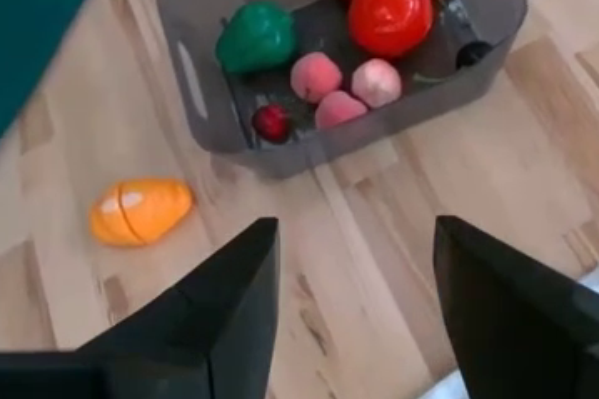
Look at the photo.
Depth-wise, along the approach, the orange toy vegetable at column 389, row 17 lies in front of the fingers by 26 cm.
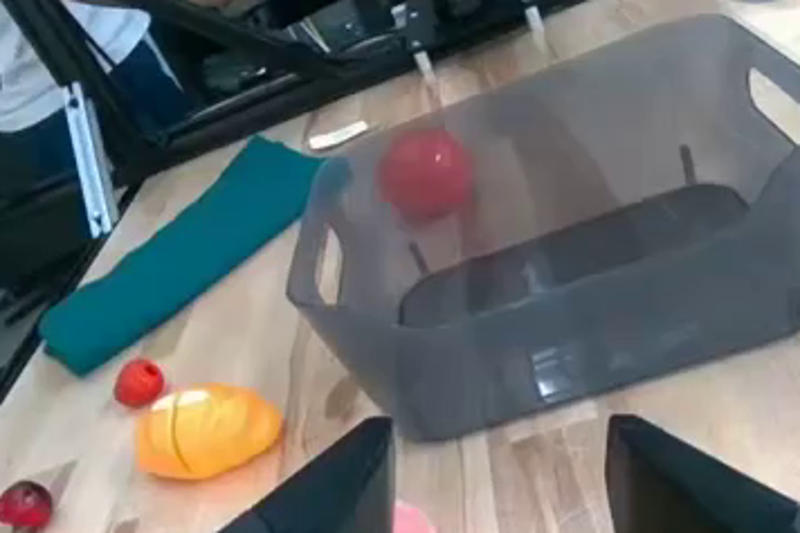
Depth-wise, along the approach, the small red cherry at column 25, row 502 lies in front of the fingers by 19 cm.
